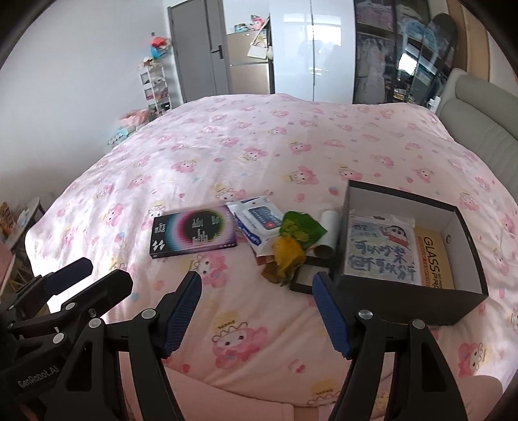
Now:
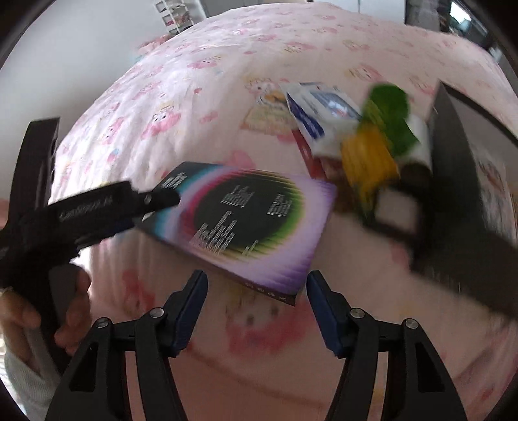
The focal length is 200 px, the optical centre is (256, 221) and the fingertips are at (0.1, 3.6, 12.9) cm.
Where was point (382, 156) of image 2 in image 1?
[294, 249]
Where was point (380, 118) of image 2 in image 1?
[293, 229]
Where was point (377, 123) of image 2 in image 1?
[290, 231]
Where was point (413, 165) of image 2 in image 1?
[321, 246]
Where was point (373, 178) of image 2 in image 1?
[287, 263]
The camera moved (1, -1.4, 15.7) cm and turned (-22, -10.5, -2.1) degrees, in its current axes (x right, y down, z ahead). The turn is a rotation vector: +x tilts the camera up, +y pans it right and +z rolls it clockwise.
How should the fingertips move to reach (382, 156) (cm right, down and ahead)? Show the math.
Same point in image 1: (294, 249)
Lens distortion: too large to triangulate
Estimated depth ≈ 14.3 cm
Right of the camera ≈ 11.0 cm
Down from the camera ≈ -5.7 cm
Offset = (right, down, depth) - fingertips = (11.0, -5.7, 14.3) - (0.1, 3.6, 12.9) = (10.9, -9.3, 1.4) cm
Is that point where the fingertips would close? no
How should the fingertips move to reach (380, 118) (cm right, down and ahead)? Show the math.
Same point in image 1: (293, 229)
Lens distortion: too large to triangulate
Estimated depth ≈ 13.8 cm
Right of the camera ≈ 11.4 cm
Down from the camera ≈ -9.5 cm
Offset = (right, down, depth) - fingertips = (11.4, -9.5, 13.8) - (0.1, 3.6, 12.9) = (11.3, -13.1, 0.9) cm
Is that point where the fingertips would close? no
